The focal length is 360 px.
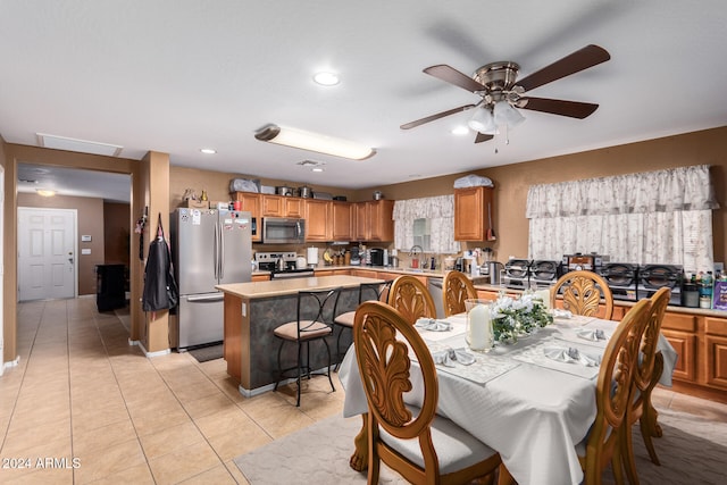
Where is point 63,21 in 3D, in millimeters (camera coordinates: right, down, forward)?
(-1413, -1042, 1684)

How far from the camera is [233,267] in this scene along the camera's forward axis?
15.3ft

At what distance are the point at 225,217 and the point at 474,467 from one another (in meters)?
4.08

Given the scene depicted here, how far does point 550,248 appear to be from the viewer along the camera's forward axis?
14.4 feet

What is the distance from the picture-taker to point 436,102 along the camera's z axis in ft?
8.71

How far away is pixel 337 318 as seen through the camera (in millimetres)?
3301

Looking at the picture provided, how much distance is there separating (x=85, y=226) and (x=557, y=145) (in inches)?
379

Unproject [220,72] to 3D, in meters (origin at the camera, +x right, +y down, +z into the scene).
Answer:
(-0.88, -1.05, 2.20)

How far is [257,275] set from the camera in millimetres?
5051

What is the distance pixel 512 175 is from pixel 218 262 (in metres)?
4.01

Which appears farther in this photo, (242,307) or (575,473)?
(242,307)

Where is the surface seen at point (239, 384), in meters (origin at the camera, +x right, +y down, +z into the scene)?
(-1.15, 1.31, 3.30)

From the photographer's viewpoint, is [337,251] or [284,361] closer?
[284,361]

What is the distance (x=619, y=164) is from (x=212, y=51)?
406 cm

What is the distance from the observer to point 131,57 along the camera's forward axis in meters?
2.02

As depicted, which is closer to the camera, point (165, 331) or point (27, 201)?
point (165, 331)

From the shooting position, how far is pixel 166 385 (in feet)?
10.8

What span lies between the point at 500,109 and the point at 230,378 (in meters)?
3.25

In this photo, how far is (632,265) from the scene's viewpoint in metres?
3.43

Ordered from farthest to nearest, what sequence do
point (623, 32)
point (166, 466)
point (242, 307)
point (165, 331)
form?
1. point (165, 331)
2. point (242, 307)
3. point (166, 466)
4. point (623, 32)

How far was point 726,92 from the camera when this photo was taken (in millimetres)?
2496

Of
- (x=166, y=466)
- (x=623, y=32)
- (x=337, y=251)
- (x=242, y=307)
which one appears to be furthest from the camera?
(x=337, y=251)

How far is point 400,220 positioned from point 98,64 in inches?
189
